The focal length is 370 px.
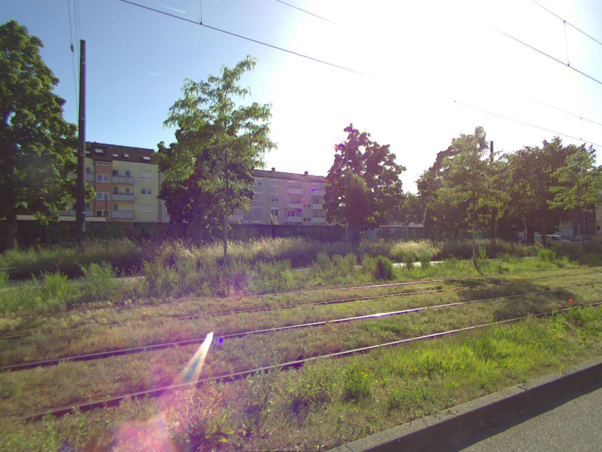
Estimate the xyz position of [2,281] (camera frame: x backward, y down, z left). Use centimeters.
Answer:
(-835, 126, 699)

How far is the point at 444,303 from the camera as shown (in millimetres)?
7678

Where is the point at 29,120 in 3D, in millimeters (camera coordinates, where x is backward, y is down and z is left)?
(-19141, -5403, 14462)

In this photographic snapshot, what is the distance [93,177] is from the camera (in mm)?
57550

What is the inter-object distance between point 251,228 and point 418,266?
62.7 feet

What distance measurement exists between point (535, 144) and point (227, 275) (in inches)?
1318

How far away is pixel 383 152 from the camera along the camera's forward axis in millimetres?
32459

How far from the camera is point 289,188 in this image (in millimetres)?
77552

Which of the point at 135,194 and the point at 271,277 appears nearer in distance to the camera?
the point at 271,277

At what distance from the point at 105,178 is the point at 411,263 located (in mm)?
56816

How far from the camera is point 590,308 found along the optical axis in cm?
692

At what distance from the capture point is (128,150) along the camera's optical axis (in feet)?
209

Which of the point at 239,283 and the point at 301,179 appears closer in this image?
the point at 239,283

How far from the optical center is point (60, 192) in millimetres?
24729

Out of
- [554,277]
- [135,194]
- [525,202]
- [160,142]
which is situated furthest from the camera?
[135,194]

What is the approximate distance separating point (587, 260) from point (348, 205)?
13206mm

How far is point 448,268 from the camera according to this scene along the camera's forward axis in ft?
48.6

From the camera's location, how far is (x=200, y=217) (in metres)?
23.9

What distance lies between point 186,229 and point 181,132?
20657 mm

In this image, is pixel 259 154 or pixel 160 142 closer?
pixel 259 154

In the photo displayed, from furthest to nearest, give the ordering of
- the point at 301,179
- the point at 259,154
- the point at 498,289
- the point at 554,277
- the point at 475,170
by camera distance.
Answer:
the point at 301,179 > the point at 475,170 > the point at 554,277 > the point at 259,154 > the point at 498,289

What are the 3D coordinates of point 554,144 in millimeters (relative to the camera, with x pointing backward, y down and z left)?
(-34388, -7061, -22688)

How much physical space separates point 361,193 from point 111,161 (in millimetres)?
51262
